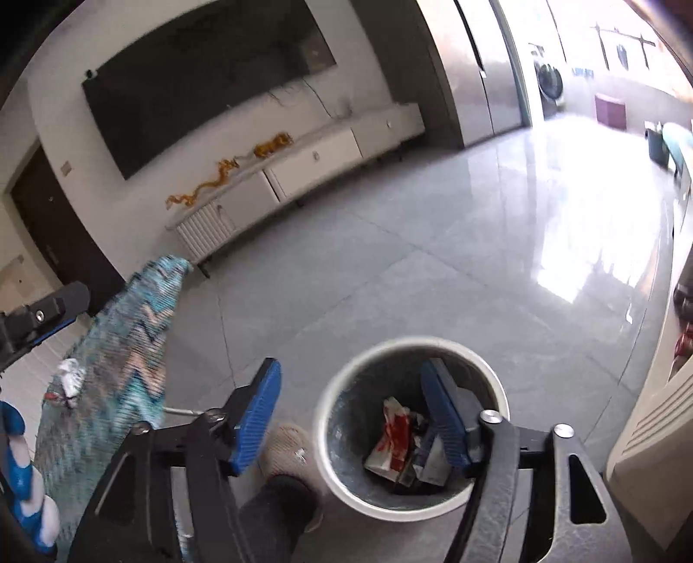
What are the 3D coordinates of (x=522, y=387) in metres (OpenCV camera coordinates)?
(0.371, 0.202, 0.470)

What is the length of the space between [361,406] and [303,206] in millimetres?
1465

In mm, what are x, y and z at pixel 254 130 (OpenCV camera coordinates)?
(-610, -1037, 1370)

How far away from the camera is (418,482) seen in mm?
323

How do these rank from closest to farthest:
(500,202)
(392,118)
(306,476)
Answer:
(306,476)
(500,202)
(392,118)

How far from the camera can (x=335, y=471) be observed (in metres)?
0.274

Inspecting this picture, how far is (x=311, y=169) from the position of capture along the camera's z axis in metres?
1.432

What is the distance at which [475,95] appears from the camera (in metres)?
1.285

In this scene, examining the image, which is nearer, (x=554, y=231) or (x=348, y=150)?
(x=554, y=231)

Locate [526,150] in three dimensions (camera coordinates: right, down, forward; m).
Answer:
(1.139, -0.942, 1.277)

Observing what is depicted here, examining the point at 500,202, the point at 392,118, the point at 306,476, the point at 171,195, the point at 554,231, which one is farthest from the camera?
the point at 392,118

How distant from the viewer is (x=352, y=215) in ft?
4.222

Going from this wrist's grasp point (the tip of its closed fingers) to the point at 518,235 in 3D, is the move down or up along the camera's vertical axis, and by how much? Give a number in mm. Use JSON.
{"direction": "up", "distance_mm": 244}

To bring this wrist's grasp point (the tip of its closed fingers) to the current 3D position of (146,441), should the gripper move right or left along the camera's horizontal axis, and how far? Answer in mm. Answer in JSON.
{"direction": "left", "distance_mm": 73}

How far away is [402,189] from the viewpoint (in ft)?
4.333

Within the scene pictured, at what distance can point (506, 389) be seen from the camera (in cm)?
48.5

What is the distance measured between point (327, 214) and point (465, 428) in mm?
1429

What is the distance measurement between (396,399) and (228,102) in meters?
1.737

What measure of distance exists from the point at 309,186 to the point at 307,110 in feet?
1.929

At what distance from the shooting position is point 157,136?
3.432 ft

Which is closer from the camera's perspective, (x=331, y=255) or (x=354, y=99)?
(x=331, y=255)

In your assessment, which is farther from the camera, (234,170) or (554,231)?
(234,170)

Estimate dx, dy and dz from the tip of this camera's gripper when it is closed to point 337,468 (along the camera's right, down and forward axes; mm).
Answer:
(-20, 182, 156)

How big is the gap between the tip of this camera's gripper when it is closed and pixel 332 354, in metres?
0.615

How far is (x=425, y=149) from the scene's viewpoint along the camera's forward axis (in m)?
1.706

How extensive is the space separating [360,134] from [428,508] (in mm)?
1746

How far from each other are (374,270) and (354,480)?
0.718 metres
